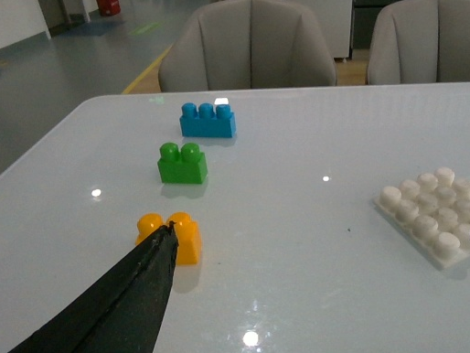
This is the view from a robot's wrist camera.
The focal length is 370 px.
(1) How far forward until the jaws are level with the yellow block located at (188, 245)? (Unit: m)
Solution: Close to 0.214 m.
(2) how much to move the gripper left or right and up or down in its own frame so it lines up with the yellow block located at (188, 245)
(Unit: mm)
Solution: Go 111 mm to the left and 230 mm down.
